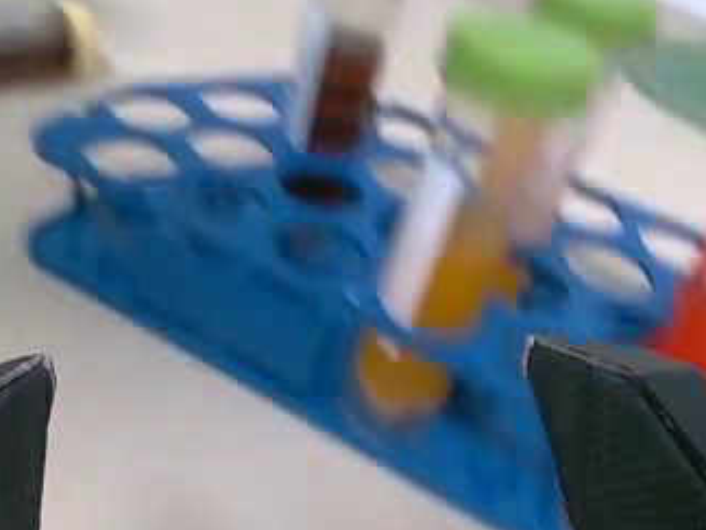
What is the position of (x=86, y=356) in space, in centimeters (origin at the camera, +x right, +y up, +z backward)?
(-8.0, -2.8, -25.5)

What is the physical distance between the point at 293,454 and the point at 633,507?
17.2 centimetres

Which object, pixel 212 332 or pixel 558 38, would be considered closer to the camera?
pixel 558 38

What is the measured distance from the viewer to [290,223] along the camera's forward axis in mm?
258

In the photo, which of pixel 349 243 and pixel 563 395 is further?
pixel 349 243

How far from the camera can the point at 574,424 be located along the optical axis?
96 millimetres

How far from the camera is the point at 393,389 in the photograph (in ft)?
0.795

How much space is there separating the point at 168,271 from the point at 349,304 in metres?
0.059

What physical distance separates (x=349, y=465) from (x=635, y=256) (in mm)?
121

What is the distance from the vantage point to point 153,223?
252 mm

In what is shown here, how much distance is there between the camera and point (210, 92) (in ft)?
1.064

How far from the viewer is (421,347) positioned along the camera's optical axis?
0.737ft

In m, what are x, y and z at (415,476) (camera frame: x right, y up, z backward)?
(0.018, -0.060, -0.244)

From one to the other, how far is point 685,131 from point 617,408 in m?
0.479

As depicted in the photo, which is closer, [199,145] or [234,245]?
[234,245]

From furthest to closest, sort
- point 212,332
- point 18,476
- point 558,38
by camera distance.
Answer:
point 212,332, point 558,38, point 18,476

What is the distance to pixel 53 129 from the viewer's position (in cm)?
27.4

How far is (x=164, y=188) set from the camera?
0.257m

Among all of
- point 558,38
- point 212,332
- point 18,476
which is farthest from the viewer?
point 212,332

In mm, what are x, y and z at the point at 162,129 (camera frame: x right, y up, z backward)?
(-62, 44, -286)

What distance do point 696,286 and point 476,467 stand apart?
0.253 ft

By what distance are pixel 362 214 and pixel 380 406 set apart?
0.061 m

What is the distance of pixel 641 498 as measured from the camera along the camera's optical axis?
80mm
